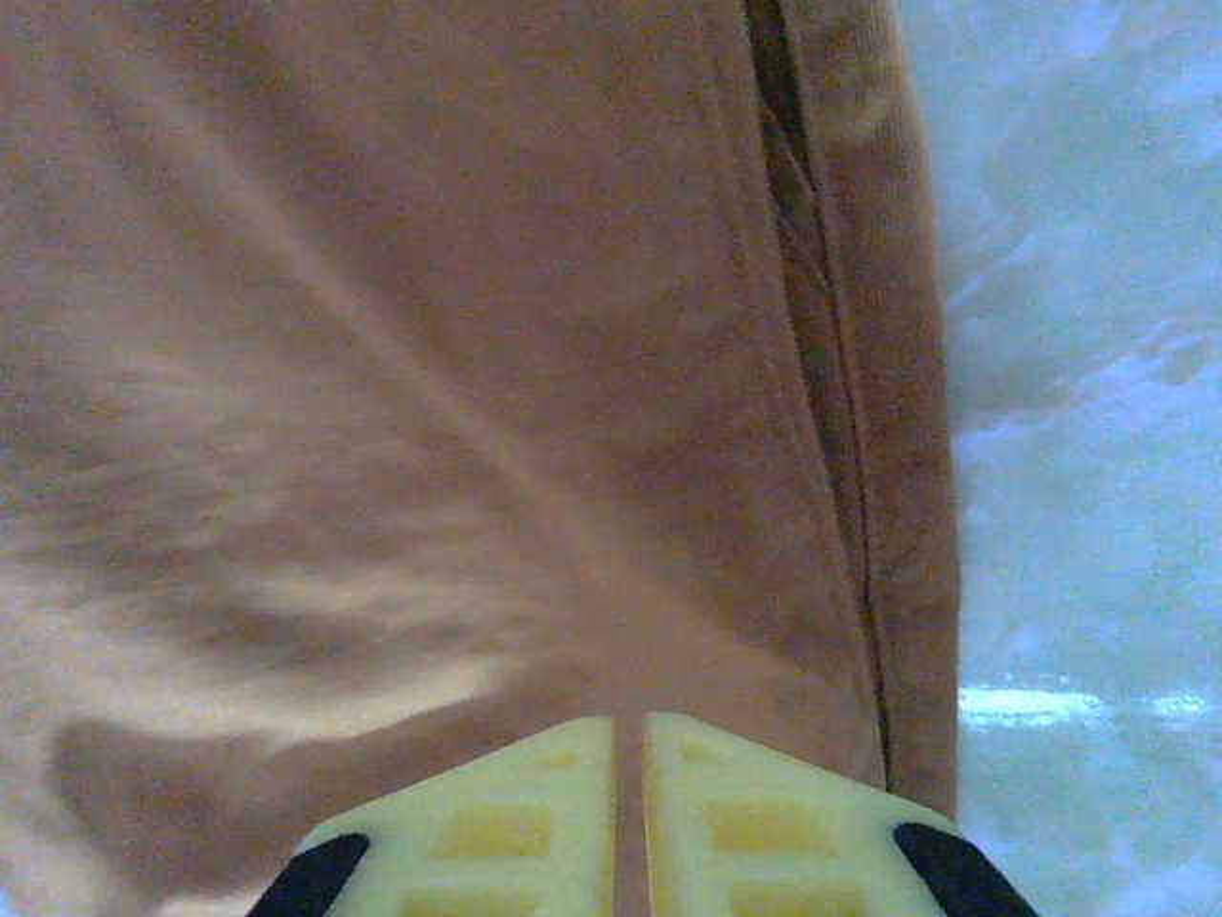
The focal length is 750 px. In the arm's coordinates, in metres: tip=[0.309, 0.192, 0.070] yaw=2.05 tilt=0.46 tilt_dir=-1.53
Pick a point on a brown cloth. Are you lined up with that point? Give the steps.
Brown cloth: at (472, 358)
Spot straight below the gripper: (742, 588)
Error right in the picture ≈ -0.051 m
Error up in the picture ≈ 0.042 m
Picture right, in the arm's axes = (cos(yaw), sin(yaw)) = (cos(2.05), sin(2.05)) = (-0.461, 0.887)
Picture up, in the arm's axes = (-sin(yaw), cos(yaw)) = (-0.887, -0.461)
Move = error right × picture right + error up × picture up = -0.051 × (-0.461, 0.887) + 0.042 × (-0.887, -0.461) = (-0.014, -0.065) m
Goal = tip + move = (0.309, 0.192) + (-0.014, -0.065) = (0.295, 0.127) m
Distance to move = √((-0.014)² + (-0.065)²) = 0.066 m
Lined up (within 0.02 m)? 0.066 ≥ 0.02, so no
